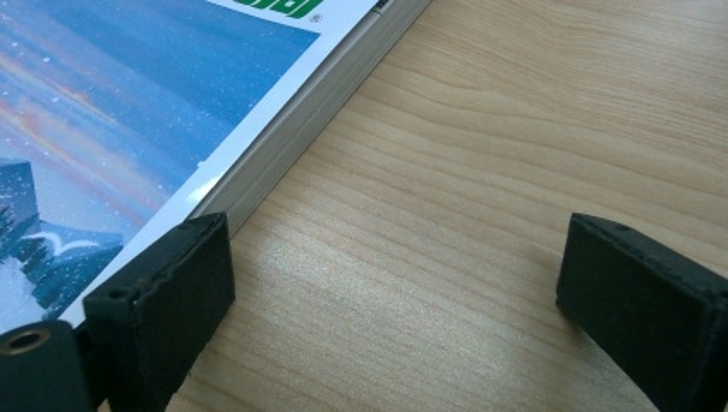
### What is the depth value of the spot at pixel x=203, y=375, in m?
0.090 m

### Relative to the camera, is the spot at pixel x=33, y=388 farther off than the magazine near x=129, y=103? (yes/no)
no

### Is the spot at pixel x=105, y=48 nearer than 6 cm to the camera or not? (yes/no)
no

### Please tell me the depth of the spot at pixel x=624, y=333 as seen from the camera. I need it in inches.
2.7 in

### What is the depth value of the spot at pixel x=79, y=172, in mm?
95 mm

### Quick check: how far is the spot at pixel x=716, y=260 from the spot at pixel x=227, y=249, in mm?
130 mm

